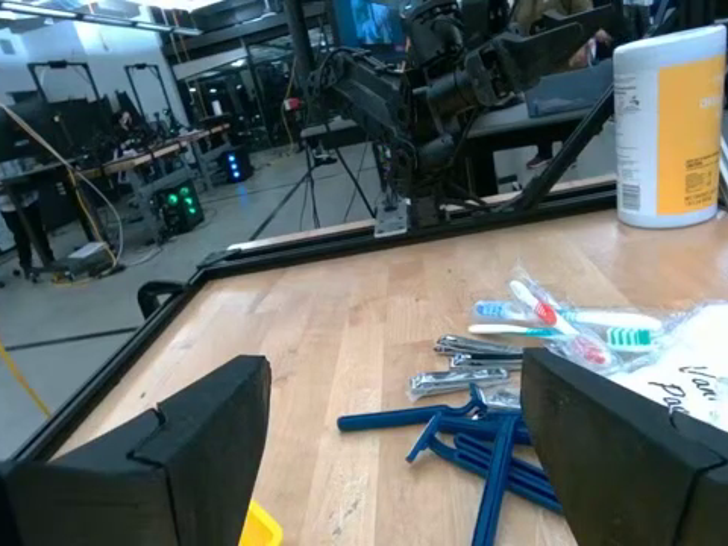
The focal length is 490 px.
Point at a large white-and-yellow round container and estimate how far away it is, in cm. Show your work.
Location: (672, 129)
Edge pixels: (669, 34), (669, 228)
Size in the image = 228 − 34 = 194 px
True size ≈ 21.2 cm
Distance = focal length × true size / size in the image = 490 × 21.2 / 194 = 53.5 cm
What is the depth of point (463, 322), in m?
0.49
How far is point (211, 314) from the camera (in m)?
0.66
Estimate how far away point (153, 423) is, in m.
0.07
